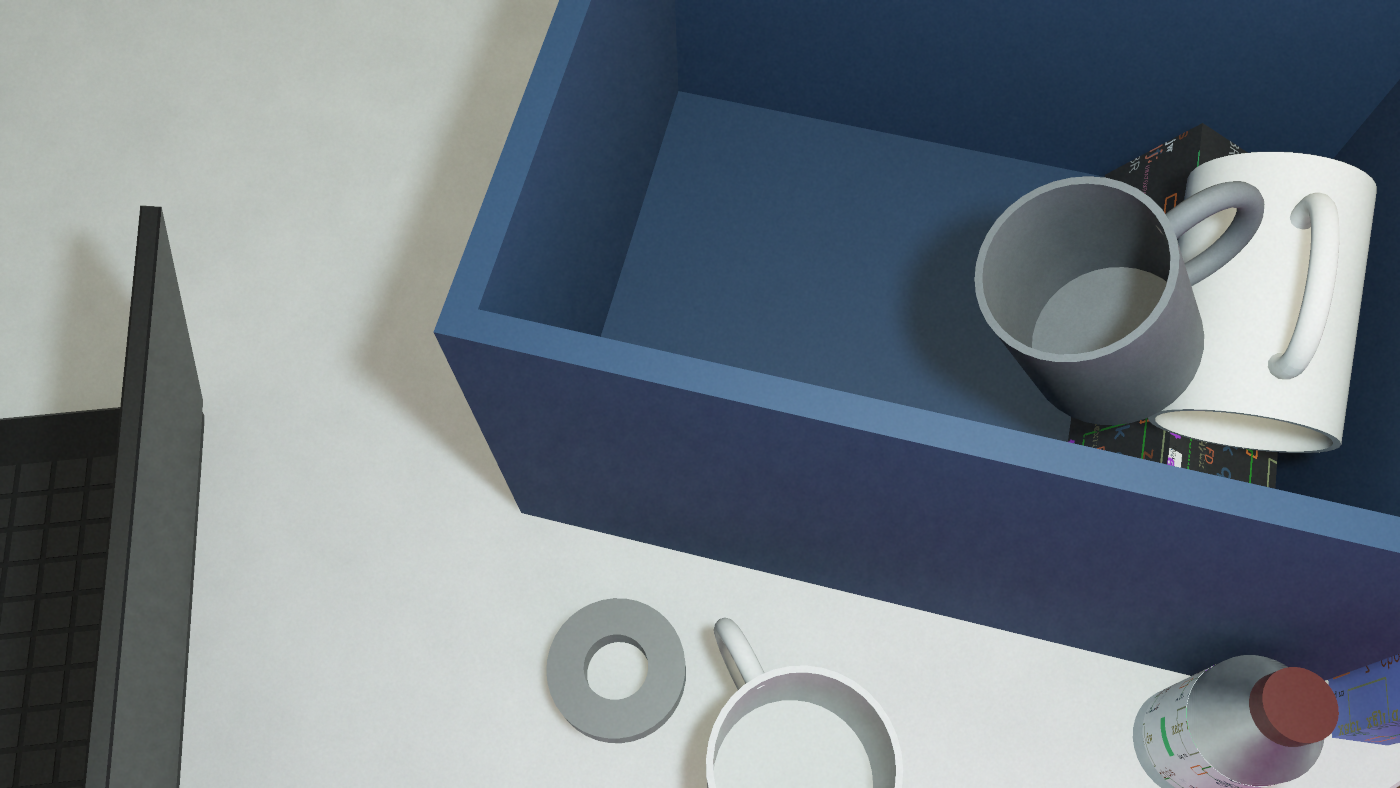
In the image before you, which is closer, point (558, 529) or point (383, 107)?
point (558, 529)

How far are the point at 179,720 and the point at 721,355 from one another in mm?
336

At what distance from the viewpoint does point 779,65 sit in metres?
0.698

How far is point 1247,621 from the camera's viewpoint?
1.651 ft

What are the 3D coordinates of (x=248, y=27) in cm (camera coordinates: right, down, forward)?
(-29.3, -23.8, 77.0)

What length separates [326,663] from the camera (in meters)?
0.608

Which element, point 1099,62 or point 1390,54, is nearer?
point 1390,54

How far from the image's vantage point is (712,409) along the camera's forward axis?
437mm

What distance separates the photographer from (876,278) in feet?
2.263

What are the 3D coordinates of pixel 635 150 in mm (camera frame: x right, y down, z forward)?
(-36, -135, 655)

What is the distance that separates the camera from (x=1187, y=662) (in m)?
0.581

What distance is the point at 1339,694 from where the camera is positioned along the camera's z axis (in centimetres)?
58.6

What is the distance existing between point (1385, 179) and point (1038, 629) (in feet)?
0.912

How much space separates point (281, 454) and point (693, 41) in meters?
0.334

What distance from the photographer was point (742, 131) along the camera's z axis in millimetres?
731

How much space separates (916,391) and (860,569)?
0.129m

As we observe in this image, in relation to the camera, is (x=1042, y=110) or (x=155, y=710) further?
(x=1042, y=110)
